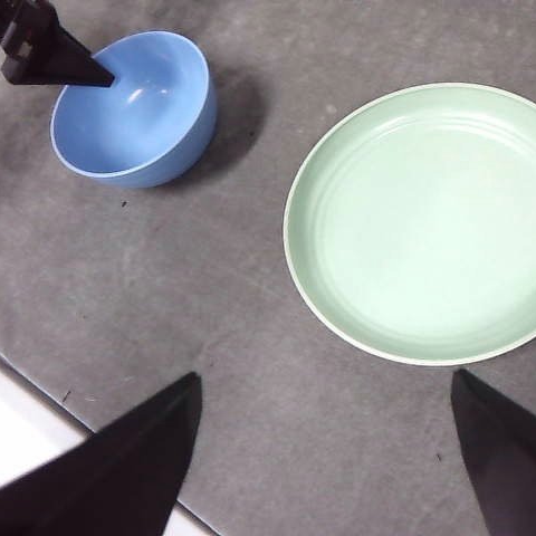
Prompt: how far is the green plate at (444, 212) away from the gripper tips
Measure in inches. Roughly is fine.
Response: 10

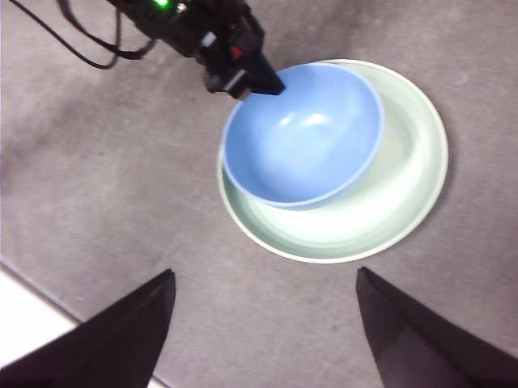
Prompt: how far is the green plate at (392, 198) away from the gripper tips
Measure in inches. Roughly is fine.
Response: 9

